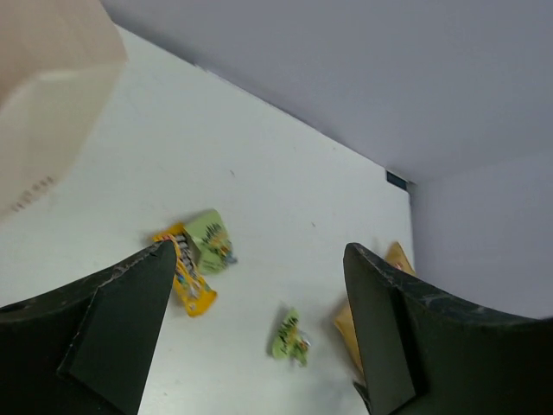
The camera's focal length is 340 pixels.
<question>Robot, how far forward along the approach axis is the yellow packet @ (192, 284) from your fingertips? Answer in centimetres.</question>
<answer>13.5 centimetres</answer>
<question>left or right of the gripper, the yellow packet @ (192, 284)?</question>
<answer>Left</answer>
